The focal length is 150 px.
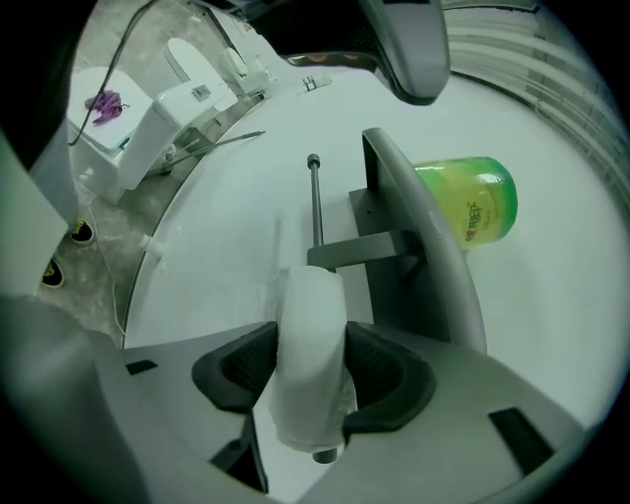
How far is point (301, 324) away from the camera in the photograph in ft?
0.276

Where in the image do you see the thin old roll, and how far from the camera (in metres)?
[313,306], 0.090 metres

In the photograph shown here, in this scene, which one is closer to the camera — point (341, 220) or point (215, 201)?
point (341, 220)

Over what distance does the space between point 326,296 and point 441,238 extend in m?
0.076

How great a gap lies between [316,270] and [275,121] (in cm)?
92.1

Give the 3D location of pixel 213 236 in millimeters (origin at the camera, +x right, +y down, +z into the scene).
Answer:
(-239, -31, 314)

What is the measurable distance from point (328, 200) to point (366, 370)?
0.229 m

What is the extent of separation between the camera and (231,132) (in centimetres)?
94.6

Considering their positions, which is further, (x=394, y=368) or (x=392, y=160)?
(x=392, y=160)

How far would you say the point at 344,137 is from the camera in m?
0.326

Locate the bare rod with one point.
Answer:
[316,202]

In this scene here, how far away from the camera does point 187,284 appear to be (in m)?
0.274

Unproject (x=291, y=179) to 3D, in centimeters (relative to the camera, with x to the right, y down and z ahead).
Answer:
(-4.7, -15.3, 30.4)

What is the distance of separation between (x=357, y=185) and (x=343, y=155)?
113mm

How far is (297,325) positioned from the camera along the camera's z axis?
84 millimetres

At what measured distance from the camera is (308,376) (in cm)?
7.1

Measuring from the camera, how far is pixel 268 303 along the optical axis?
0.635 feet

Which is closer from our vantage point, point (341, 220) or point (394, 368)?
point (394, 368)

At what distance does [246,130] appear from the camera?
76.7 centimetres
